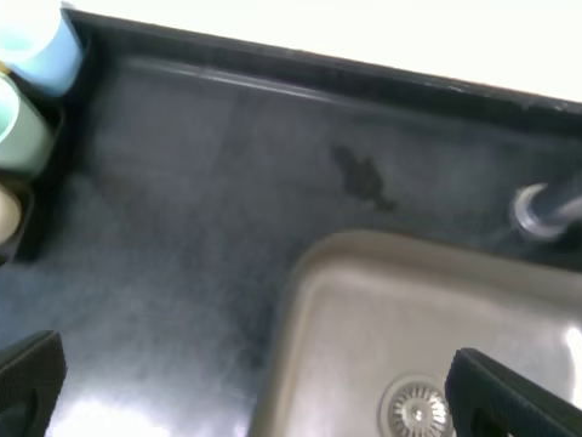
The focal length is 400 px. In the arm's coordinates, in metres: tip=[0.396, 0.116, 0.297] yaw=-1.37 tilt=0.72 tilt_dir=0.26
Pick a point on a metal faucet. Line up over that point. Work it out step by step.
Metal faucet: pixel (580, 193)
Spot straight below the gripper: (271, 326)
Gap right in the image: about 0.248 m
Gap up in the image: about 0.112 m
Image right, in the arm's axes = (cos(yaw), sin(yaw)) = (cos(-1.37), sin(-1.37)) = (0.199, -0.980)
Image up, in the arm's axes = (-sin(yaw), cos(yaw)) = (0.980, 0.199)
Move = gap right * image right + gap up * image up = 0.248 * (0.199, -0.980) + 0.112 * (0.980, 0.199) = (0.159, -0.221) m
New position = tip + move = (0.396, 0.116) + (0.159, -0.221) = (0.555, -0.105) m
Distance to move = sqrt(0.159^2 + (-0.221)^2) = 0.272 m
Lined up already (within 0.02 m)? 0.272 >= 0.02, so no
